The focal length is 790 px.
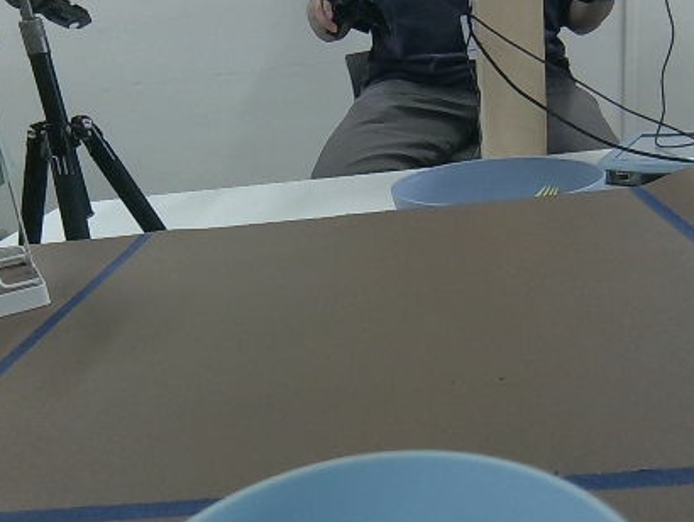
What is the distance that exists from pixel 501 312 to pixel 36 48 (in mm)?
584

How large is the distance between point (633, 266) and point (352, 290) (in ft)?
0.546

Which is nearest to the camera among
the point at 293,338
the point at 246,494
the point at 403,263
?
the point at 246,494

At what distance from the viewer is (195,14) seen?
229.3 cm

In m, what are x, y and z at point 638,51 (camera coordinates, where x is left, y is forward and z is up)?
(-0.854, 2.338, 0.610)

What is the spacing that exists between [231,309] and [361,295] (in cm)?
7.8

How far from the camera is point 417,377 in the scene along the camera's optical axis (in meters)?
0.356

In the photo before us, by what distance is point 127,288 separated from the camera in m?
0.533

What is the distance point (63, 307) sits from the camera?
50.9 centimetres

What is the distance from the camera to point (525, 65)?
117.4cm

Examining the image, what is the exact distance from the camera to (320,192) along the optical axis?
120.8cm

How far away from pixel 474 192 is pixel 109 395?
510 millimetres

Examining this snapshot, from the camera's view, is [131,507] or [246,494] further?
[131,507]

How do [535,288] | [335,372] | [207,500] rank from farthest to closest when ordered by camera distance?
[535,288] → [335,372] → [207,500]

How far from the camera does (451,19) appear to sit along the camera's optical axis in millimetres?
1534

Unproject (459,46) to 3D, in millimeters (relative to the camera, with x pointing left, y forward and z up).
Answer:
(-213, 1518, 404)

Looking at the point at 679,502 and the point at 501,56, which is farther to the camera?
the point at 501,56

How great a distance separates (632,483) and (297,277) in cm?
29.3

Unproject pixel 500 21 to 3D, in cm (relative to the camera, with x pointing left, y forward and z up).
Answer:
(-22.2, 116.3, 34.6)

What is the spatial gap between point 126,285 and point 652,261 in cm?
34.2

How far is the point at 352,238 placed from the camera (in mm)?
588

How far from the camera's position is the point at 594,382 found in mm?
333

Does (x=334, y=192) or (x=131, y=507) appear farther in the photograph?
(x=334, y=192)
